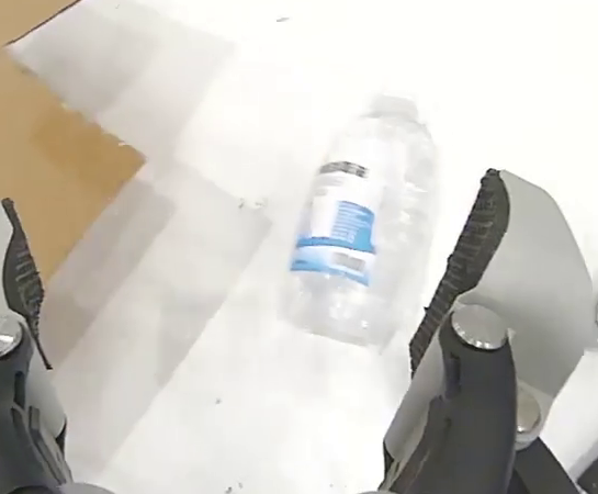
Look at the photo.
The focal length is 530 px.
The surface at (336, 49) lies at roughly 41.9 centimetres from the camera.
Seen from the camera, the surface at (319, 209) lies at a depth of 32.7 centimetres.
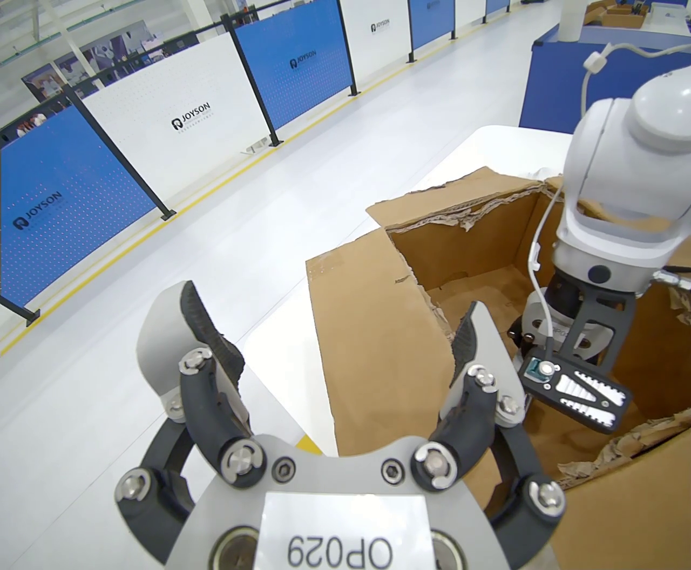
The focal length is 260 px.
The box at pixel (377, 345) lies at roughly 24.2 centimetres from the camera.
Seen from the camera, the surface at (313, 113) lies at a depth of 306.1 centimetres.
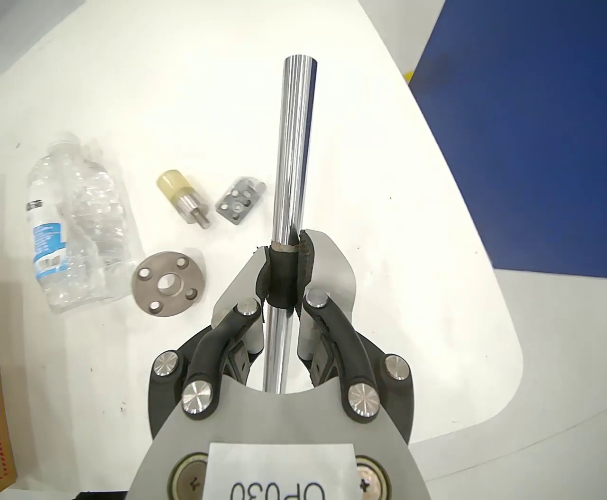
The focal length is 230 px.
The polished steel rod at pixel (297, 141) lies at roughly 10.2 centimetres from the camera.
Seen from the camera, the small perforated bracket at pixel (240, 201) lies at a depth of 20.4 centimetres.
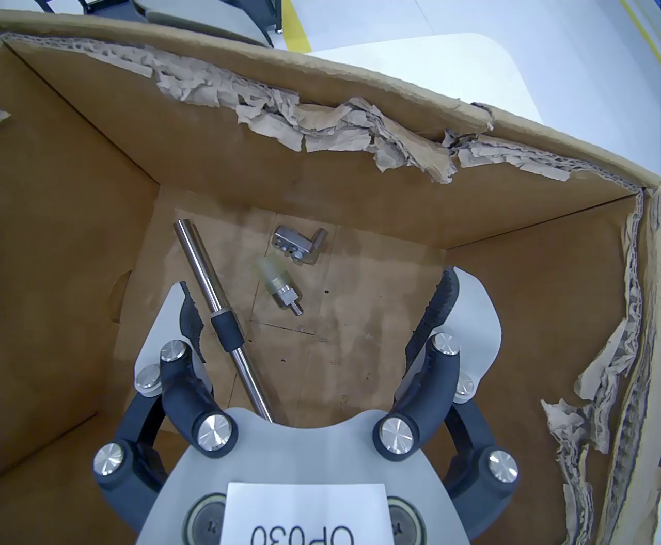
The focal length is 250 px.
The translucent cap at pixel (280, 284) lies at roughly 21.8 centimetres from the camera.
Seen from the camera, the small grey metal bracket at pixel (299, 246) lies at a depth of 22.1 centimetres.
